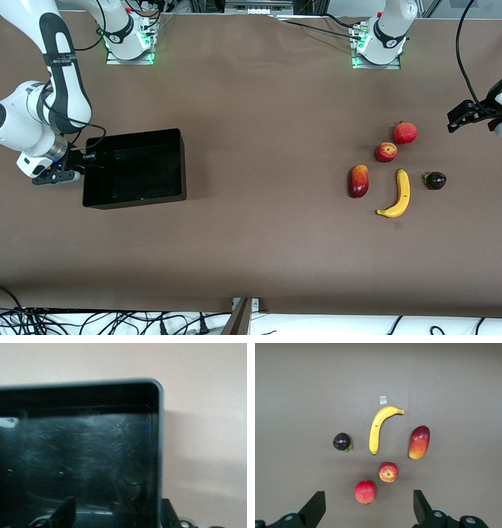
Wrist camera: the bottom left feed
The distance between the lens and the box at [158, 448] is 20 cm.
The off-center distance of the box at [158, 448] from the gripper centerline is 5 cm to the right.
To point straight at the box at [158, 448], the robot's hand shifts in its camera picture up.
